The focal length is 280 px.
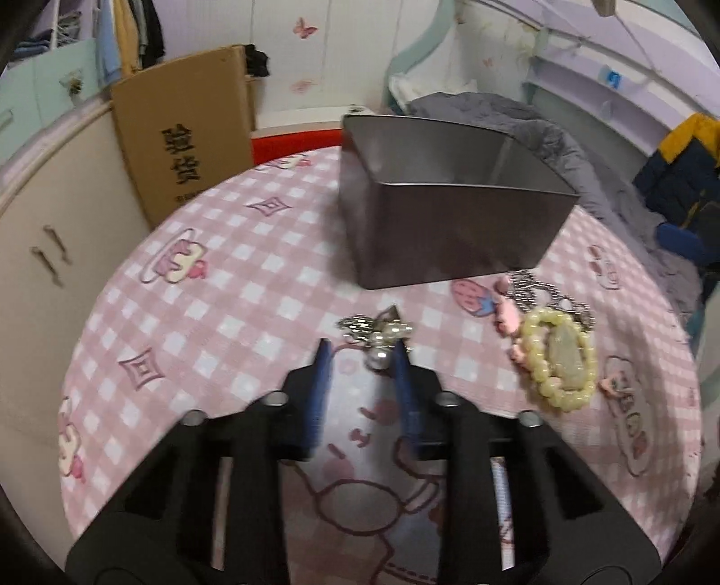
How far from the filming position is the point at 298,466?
3.67 inches

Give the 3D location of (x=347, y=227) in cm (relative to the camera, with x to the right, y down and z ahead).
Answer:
(-1.0, -3.3, 17.7)

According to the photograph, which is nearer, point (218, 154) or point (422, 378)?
point (422, 378)

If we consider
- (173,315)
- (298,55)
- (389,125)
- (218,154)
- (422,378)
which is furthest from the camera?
(298,55)

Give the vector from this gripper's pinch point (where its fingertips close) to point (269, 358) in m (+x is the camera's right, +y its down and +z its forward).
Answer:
(-0.044, 0.004, -0.006)

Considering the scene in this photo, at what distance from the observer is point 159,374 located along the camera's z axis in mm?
108

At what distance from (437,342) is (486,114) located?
1.439 m

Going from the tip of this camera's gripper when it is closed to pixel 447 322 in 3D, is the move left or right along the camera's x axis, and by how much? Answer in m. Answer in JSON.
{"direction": "right", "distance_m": 0.047}

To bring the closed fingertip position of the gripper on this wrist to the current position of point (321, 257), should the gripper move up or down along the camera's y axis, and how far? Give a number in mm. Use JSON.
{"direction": "up", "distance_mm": 47}

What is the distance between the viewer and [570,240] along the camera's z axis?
0.701ft

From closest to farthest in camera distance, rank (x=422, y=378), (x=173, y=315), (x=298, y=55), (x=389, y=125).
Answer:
(x=422, y=378)
(x=173, y=315)
(x=389, y=125)
(x=298, y=55)

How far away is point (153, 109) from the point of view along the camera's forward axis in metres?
0.548

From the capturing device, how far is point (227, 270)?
0.155 meters

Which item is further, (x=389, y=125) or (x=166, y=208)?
(x=166, y=208)

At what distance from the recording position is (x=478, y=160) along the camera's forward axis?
206 millimetres

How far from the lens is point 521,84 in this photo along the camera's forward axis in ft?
4.842

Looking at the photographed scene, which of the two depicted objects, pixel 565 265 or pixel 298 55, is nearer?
pixel 565 265

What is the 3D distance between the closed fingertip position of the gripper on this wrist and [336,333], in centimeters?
1.6

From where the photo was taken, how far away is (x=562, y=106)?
1.298m

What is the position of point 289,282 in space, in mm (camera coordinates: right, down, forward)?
(-41, 3, 154)

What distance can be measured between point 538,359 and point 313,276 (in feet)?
0.436

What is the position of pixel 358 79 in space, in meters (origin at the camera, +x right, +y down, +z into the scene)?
(-0.022, -1.139, 1.302)

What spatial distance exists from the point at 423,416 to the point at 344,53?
1.672 meters

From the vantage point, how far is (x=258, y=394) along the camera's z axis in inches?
4.39

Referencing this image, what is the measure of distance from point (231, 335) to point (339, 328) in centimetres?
5.6

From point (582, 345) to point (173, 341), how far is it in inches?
9.57

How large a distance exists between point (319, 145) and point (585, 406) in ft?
4.451
